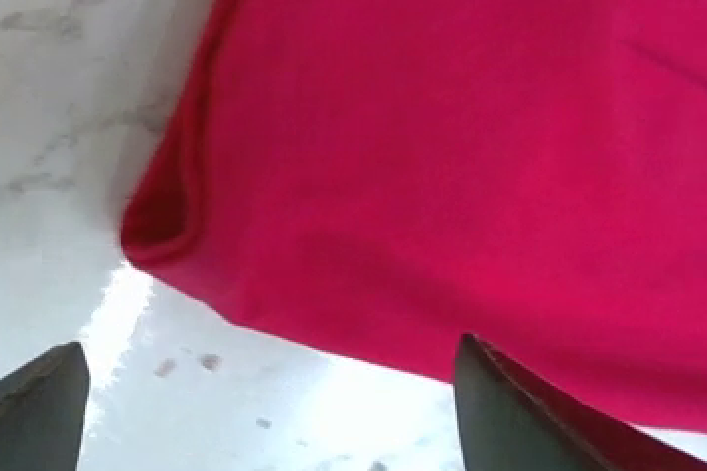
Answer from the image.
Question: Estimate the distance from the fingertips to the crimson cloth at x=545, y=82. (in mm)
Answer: 108 mm.

